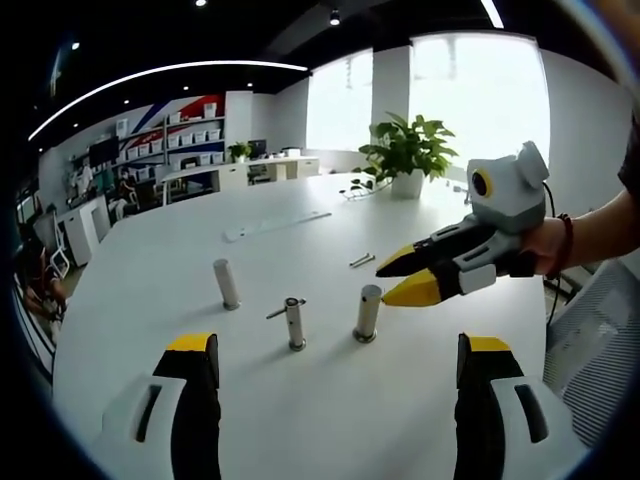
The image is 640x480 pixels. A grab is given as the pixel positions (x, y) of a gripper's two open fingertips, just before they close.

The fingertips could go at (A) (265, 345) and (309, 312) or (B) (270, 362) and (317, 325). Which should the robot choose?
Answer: A

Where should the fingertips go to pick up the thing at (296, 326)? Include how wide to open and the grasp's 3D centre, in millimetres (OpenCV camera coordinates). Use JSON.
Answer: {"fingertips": [[250, 327], [327, 322]], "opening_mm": 76, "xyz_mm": [-42, 78, 188]}

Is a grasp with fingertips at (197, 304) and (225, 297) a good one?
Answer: No

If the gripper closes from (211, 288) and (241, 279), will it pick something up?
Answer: Yes

